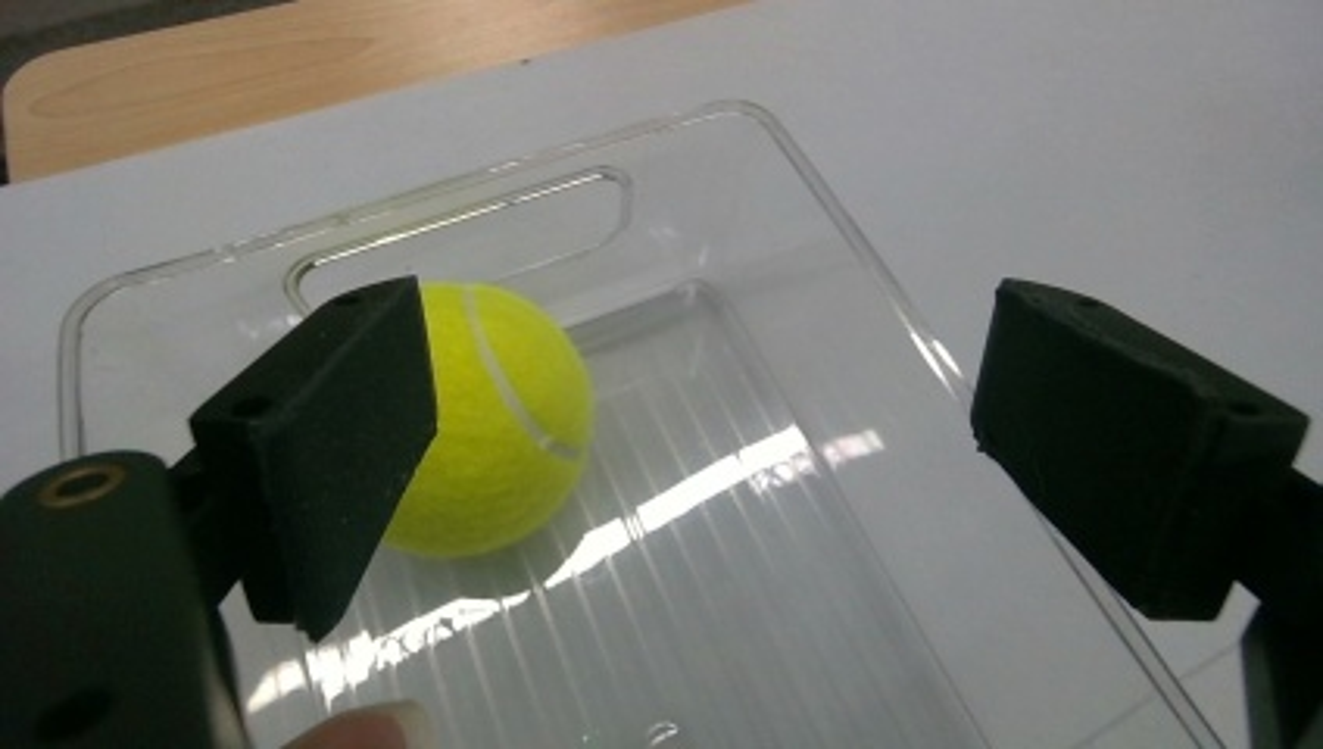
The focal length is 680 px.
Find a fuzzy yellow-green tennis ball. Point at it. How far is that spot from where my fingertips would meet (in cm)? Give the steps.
Where the fingertips would meet: at (691, 345), depth ≈ 10.8 cm
Fuzzy yellow-green tennis ball: at (488, 491), depth ≈ 15.0 cm
Forward = object depth − fingertip depth = 15.0 − 10.8 = 4.2 cm
Right of the fingertips ≈ -4.3 cm
Down from the fingertips ≈ 3.0 cm
Distance = √(forward² + right² + down²) = √(4.2² + (-4.3)² + 3.0²) = 6.7 cm
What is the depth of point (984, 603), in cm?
19.2
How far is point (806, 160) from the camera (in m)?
0.266
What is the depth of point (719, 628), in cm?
18.2
